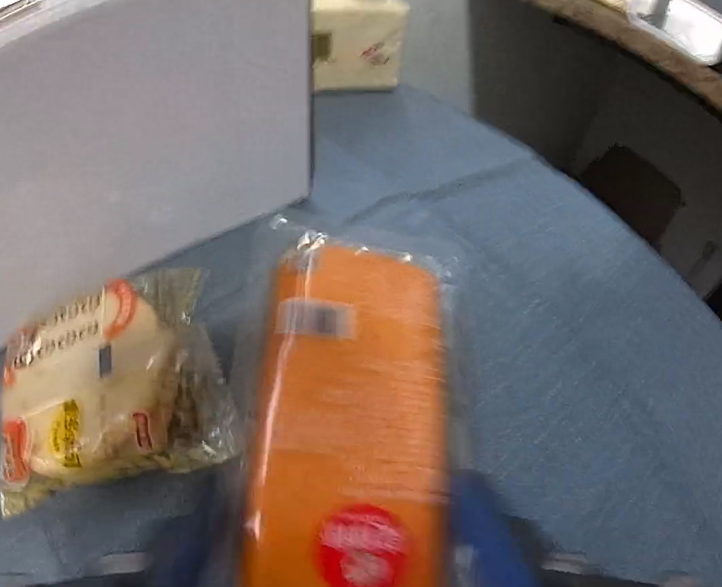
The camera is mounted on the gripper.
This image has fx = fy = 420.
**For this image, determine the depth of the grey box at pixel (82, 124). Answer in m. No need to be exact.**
Roughly 0.11 m.

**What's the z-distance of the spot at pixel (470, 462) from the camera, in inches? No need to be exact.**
Approximately 5 in.

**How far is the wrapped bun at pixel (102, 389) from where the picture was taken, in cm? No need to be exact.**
Around 11 cm.

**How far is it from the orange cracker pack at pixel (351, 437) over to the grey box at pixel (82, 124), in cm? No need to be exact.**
My estimate is 14 cm.

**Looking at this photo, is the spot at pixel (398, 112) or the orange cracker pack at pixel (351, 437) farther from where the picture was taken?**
The spot at pixel (398, 112), I'd say.

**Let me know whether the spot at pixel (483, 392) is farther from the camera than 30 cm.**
No

